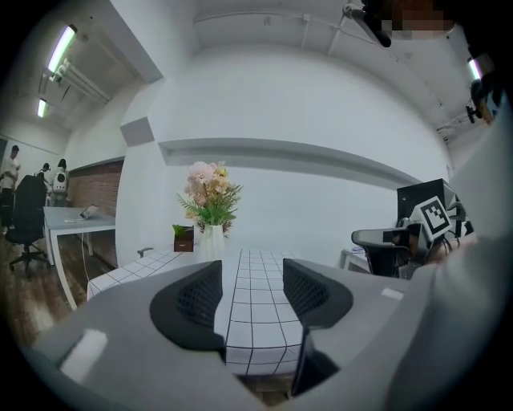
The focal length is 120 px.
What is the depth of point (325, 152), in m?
0.774
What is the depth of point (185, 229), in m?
0.613
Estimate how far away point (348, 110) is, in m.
0.714
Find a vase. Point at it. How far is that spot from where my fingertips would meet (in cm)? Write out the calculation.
Where the fingertips would meet: pixel (263, 259), depth ≈ 11.0 cm
Vase: pixel (212, 238), depth ≈ 30.1 cm
Ahead = object depth - fingertip depth = 30.1 - 11.0 = 19.1 cm
Right of the fingertips ≈ -11.9 cm
Down from the fingertips ≈ 3.8 cm
Distance = sqrt(ahead^2 + right^2 + down^2) = sqrt(19.1^2 + (-11.9)^2 + 3.8^2) = 22.8 cm
